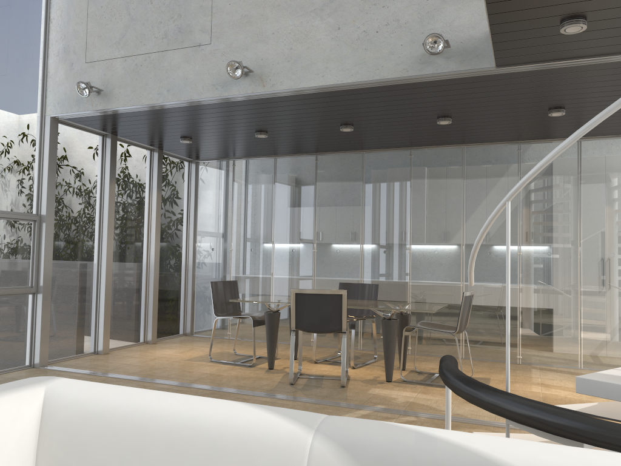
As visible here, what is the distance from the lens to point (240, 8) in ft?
16.3

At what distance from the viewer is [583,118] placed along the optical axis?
18.0 ft

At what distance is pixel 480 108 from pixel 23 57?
471 centimetres

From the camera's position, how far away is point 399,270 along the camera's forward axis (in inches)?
278

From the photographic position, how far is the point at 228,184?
8092 millimetres

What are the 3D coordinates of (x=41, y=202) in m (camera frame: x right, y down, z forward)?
(-2.89, -0.33, 5.78)

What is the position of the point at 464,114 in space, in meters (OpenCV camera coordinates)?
(1.55, -1.19, 5.42)

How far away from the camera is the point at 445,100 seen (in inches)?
195

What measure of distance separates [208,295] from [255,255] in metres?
1.00

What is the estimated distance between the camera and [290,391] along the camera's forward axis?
4.91 metres

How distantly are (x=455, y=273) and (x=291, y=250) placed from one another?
2.29 meters

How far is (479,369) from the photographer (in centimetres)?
611

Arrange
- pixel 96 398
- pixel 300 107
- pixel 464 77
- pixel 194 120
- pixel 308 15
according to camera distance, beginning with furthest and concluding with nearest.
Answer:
pixel 194 120
pixel 300 107
pixel 308 15
pixel 464 77
pixel 96 398

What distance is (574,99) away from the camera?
4.85 meters

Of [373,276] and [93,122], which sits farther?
[373,276]

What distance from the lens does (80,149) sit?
20.8 ft

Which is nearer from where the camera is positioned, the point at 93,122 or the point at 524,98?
the point at 524,98

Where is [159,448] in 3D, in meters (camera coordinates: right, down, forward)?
(-0.49, 0.69, 1.73)

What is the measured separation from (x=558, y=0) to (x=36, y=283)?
542cm

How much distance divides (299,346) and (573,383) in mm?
2820

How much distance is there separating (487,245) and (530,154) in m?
1.22

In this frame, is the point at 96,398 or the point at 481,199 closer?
the point at 96,398

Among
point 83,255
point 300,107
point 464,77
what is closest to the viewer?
point 464,77
